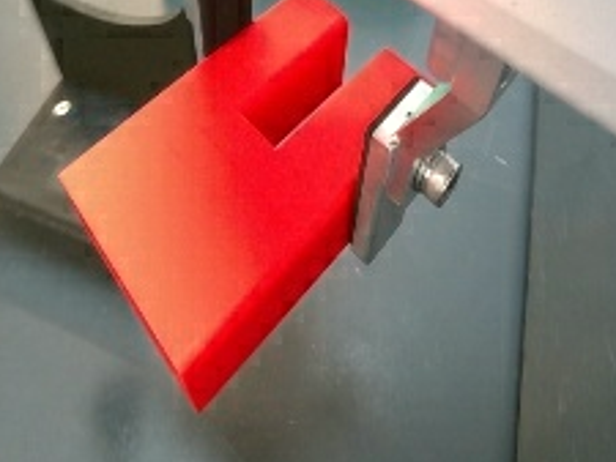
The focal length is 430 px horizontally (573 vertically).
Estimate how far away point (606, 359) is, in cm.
18.1
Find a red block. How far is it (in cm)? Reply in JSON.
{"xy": [220, 203], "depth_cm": 12.4}
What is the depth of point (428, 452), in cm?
20.0
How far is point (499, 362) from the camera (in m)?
0.218
